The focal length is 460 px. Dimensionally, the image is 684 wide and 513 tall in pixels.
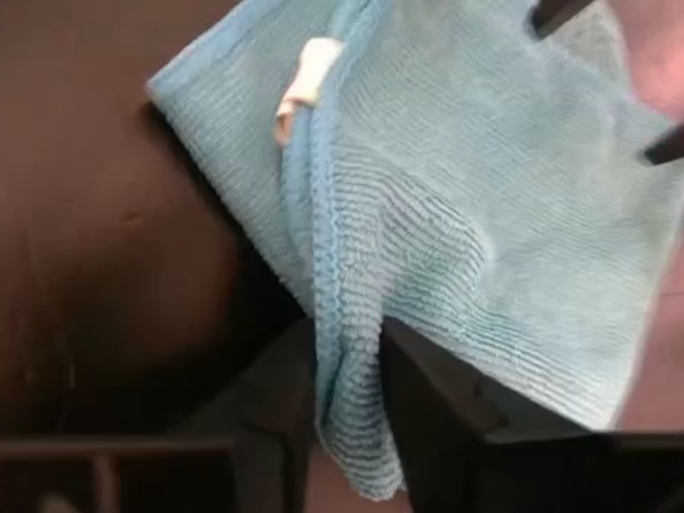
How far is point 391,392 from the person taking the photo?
0.306 ft

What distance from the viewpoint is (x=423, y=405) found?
7.6 centimetres

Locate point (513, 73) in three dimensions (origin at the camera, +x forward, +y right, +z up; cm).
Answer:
(14.2, 5.1, 5.5)

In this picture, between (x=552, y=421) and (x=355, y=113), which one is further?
(x=355, y=113)

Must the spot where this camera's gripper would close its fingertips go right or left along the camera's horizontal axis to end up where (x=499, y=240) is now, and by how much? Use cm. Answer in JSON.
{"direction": "right", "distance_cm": 4.2}

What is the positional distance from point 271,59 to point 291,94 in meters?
0.011

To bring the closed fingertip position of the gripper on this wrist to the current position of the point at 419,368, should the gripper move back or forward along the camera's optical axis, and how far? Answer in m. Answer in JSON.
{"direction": "back", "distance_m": 0.031}

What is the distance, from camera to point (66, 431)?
0.086m

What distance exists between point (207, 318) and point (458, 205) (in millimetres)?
68

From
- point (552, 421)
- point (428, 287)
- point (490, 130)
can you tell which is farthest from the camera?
point (490, 130)

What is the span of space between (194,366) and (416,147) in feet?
0.250

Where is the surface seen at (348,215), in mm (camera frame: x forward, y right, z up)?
(99, 1, 9)

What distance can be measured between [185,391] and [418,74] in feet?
0.322

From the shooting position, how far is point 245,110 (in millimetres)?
101

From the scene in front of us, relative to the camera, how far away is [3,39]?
86 millimetres

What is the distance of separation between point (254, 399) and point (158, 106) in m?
0.068

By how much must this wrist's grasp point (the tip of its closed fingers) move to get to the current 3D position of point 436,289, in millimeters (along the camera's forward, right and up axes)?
(1, 21, 12)

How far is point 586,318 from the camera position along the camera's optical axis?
0.145 metres

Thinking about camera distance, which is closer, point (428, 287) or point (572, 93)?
point (428, 287)

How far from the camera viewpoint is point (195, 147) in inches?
3.81

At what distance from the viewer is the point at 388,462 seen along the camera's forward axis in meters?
0.096

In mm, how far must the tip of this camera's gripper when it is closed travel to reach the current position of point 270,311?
20

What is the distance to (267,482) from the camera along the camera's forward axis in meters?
0.046

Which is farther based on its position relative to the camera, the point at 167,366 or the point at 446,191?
the point at 446,191

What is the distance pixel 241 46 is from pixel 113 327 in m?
0.068

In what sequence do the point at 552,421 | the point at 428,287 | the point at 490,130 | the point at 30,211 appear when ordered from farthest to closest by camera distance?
the point at 490,130, the point at 428,287, the point at 30,211, the point at 552,421

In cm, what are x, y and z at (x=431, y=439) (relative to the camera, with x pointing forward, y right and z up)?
(7.4, 1.4, -2.9)
